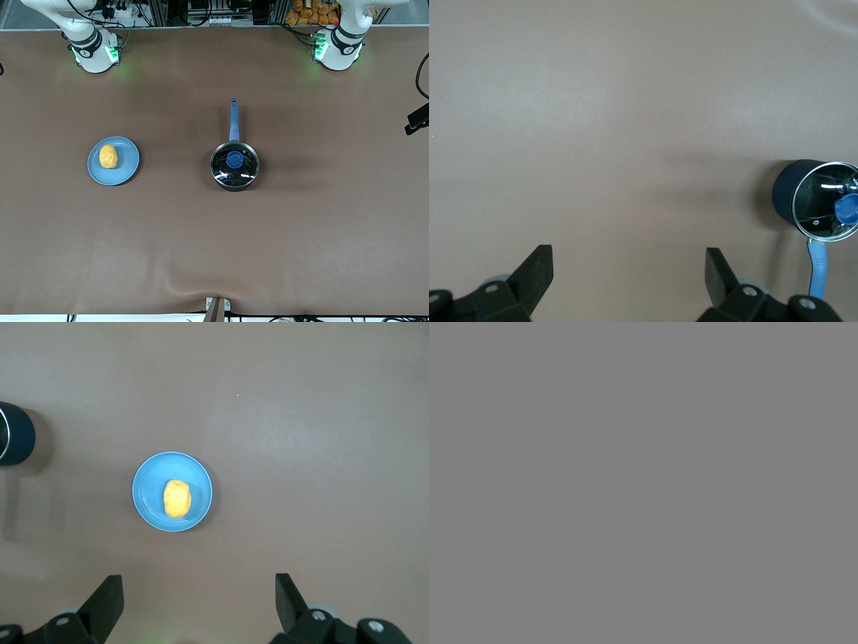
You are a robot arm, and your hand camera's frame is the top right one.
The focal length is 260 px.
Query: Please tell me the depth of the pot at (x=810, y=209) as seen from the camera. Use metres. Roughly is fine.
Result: around 0.61 metres
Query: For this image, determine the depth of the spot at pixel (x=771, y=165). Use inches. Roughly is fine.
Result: around 24 inches
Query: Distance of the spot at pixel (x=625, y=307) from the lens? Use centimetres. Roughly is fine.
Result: around 63 centimetres
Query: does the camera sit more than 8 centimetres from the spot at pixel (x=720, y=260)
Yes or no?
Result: yes
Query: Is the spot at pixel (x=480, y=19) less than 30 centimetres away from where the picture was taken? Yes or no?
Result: no
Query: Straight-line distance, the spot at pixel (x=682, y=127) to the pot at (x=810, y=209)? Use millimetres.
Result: around 362 millimetres
